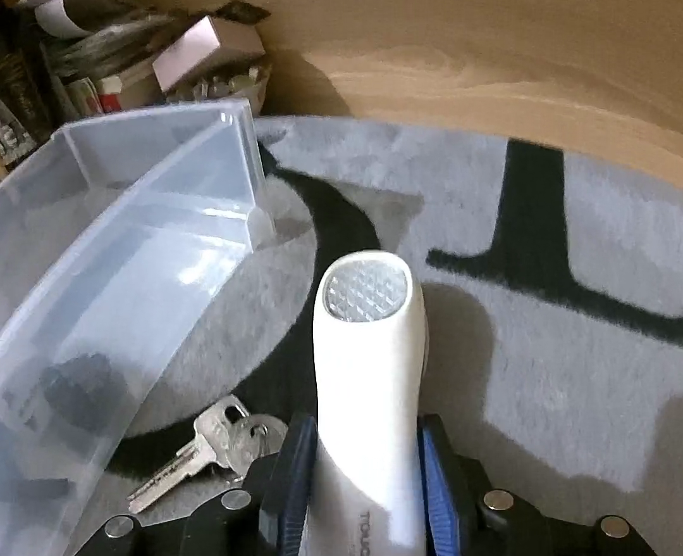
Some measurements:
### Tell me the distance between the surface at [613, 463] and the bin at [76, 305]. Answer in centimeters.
About 19.2 cm

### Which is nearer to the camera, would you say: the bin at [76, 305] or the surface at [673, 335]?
The bin at [76, 305]

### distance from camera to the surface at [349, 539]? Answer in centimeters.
About 8.1 cm

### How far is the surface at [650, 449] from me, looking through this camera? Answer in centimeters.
About 10.3 cm

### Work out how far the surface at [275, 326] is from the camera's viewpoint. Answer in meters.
About 0.164 m

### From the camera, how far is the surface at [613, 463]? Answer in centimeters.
About 10.4 cm

